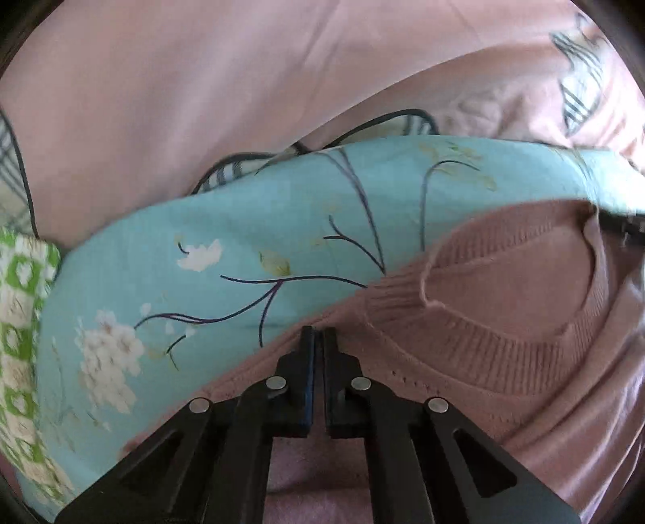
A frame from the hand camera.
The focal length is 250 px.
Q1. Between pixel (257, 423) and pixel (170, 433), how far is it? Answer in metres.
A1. Approx. 0.027 m

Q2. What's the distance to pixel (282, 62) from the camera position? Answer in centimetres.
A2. Approx. 9.4 cm

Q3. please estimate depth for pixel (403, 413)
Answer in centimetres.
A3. Approx. 6.2 cm

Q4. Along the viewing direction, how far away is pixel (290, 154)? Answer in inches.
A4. Approx. 5.6 in

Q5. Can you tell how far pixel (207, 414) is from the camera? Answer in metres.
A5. Approx. 0.061 m

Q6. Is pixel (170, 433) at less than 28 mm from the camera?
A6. No

